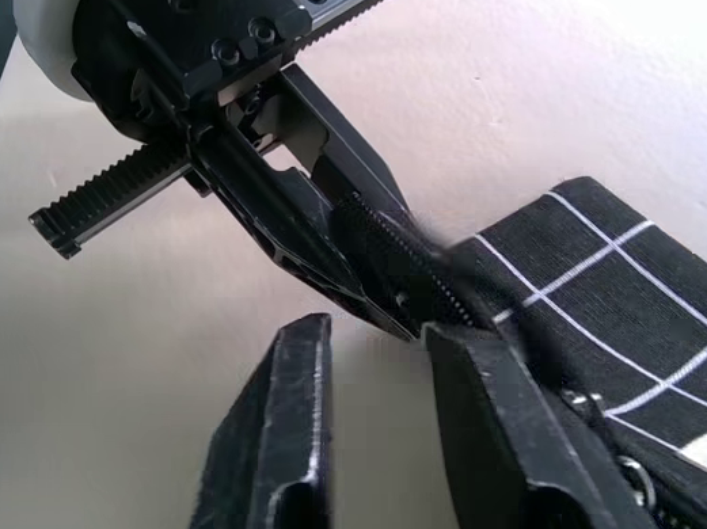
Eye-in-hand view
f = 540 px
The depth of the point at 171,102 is 119 mm.
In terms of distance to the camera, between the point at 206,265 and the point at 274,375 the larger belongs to the point at 206,265.
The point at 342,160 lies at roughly 133 mm from the camera.
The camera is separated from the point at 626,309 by 159 mm.
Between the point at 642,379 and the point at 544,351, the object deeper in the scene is the point at 642,379.
